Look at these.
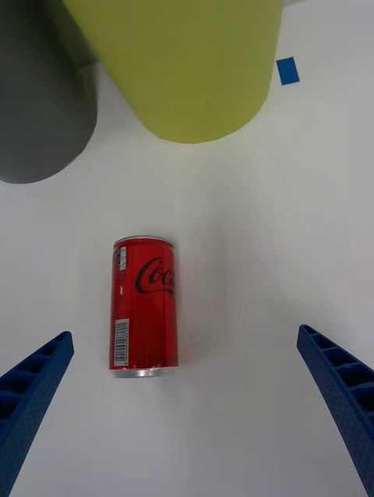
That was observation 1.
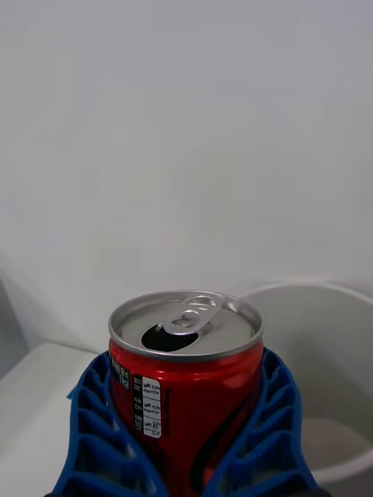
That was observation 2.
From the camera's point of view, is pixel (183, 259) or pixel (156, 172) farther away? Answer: Pixel (183, 259).
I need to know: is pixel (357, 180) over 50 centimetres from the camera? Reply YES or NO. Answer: NO.
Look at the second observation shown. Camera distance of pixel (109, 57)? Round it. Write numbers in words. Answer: Thirty-one centimetres.
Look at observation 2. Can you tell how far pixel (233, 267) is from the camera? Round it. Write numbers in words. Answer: Thirty-nine centimetres.
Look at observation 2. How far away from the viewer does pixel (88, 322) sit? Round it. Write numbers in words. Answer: Sixty-five centimetres.
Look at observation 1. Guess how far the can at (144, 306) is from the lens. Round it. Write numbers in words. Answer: Twenty-two centimetres.
